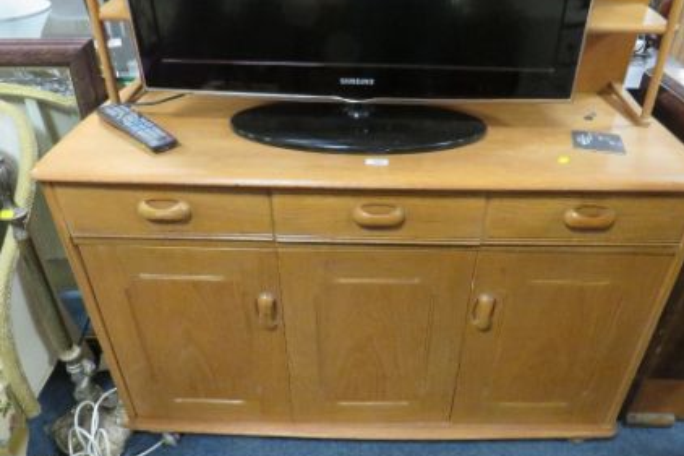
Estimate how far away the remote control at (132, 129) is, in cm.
99.2
